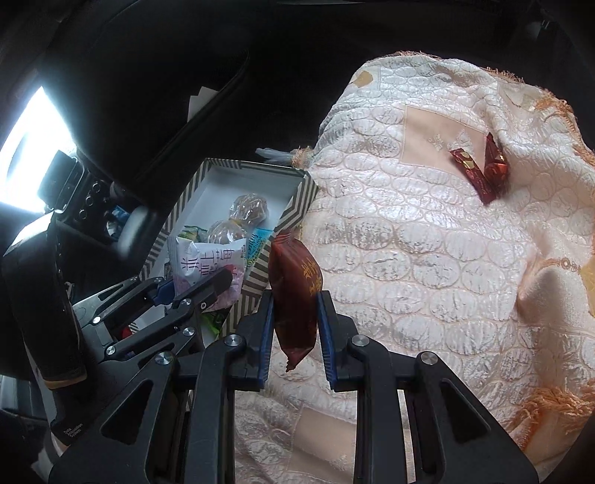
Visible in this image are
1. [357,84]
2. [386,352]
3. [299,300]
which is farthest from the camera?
[357,84]

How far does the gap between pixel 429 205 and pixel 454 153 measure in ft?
0.35

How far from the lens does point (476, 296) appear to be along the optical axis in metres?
0.14

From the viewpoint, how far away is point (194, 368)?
0.07 meters

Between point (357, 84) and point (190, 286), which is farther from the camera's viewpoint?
point (357, 84)

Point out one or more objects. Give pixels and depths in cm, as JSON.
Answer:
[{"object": "striped box", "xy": [293, 212], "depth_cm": 24.4}, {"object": "dark red snack packet", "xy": [295, 293], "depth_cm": 10.9}]

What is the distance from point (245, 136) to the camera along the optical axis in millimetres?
520

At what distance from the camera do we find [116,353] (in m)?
0.09

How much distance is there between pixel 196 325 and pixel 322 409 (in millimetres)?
126

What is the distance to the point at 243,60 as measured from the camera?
437 mm

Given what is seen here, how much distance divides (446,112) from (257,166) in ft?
0.95

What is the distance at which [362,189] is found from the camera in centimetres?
23.9

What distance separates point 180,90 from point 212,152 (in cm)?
16.0

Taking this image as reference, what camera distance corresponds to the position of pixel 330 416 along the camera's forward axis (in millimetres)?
148

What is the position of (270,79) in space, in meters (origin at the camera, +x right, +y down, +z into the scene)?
(-0.075, -0.506, 0.576)

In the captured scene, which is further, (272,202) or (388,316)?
(272,202)

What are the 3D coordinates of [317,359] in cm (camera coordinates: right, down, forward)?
(1.9, 10.0, 18.0)

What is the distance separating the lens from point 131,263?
0.36 meters
